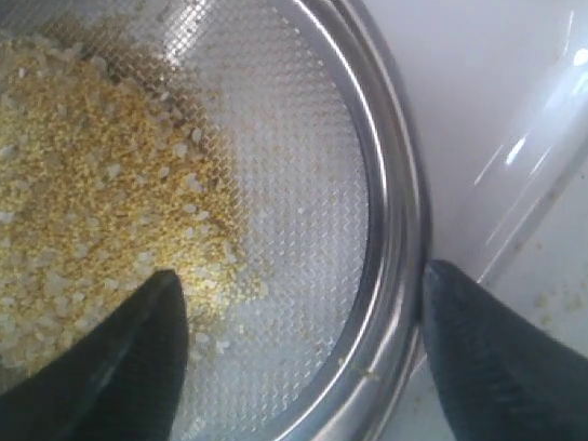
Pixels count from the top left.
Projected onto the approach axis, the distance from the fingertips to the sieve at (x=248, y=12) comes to 8.0cm.
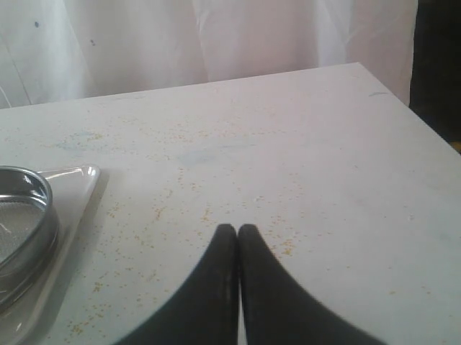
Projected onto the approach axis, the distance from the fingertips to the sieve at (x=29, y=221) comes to 24.6cm.
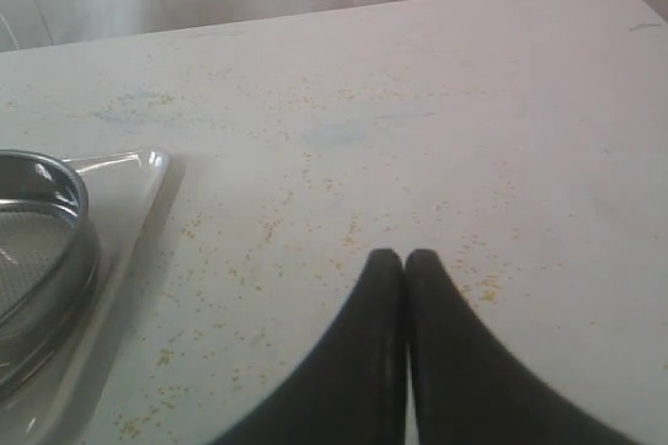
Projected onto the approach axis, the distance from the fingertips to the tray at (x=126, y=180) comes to 31.3cm.
